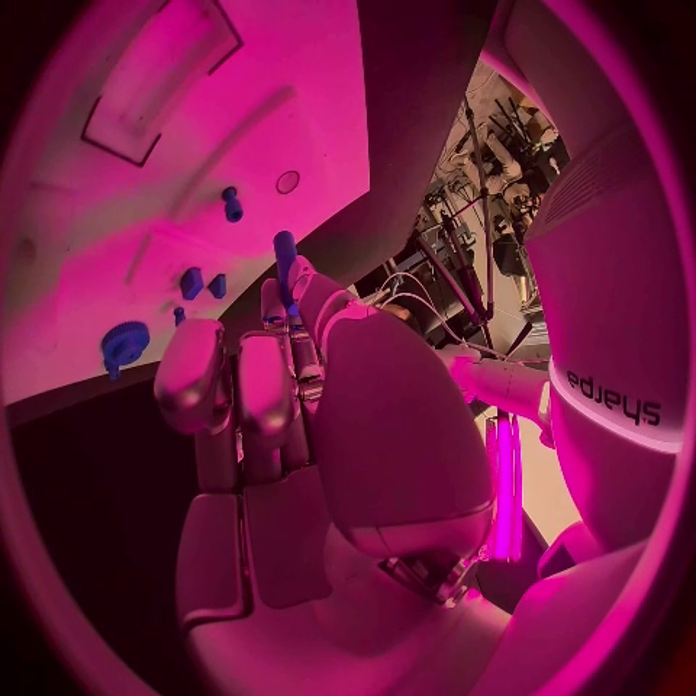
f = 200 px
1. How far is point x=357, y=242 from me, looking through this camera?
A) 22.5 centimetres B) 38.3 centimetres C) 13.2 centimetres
B)
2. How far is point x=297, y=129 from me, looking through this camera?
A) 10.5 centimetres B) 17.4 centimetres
A)
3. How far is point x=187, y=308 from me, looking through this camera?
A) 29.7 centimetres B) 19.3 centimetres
B)
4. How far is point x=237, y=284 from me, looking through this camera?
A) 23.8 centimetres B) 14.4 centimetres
A)
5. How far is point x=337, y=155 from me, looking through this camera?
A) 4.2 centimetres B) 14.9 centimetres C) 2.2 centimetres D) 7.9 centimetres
B)
